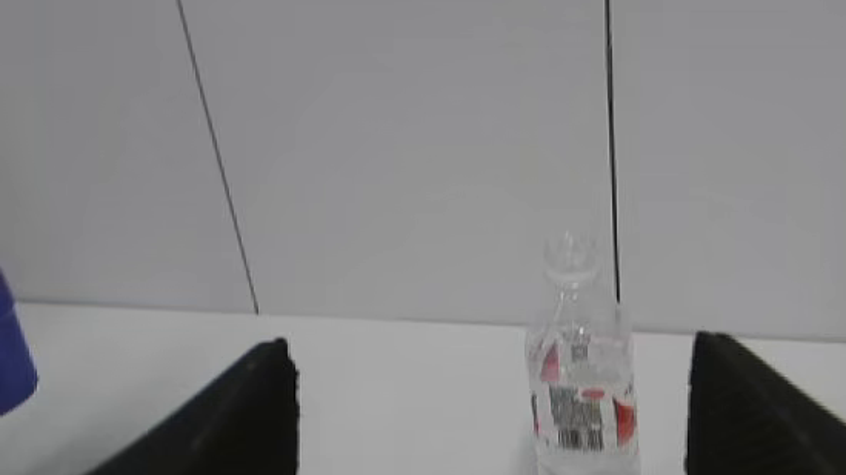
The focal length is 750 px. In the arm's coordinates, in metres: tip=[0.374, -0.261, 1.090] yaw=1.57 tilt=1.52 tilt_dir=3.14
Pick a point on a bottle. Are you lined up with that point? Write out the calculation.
Bottle: pixel (585, 420)
Where the gripper would land if lowered straight down: below the picture
Error right in the picture ≈ 0.052 m
Error up in the picture ≈ 0.201 m
Picture right, in the arm's axes = (cos(yaw), sin(yaw)) = (cos(1.57), sin(1.57)) = (0.001, 1.000)
Picture up, in the arm's axes = (-sin(yaw), cos(yaw)) = (-1.000, 0.001)
Move = error right * picture right + error up * picture up = 0.052 * (0.001, 1.000) + 0.201 * (-1.000, 0.001) = (-0.201, 0.052) m
Goal = tip + move = (0.374, -0.261) + (-0.201, 0.052) = (0.173, -0.209) m
Distance to move = sqrt((-0.201)^2 + 0.052^2) = 0.208 m
Lined up (within 0.02 m)? 0.208 >= 0.02, so no
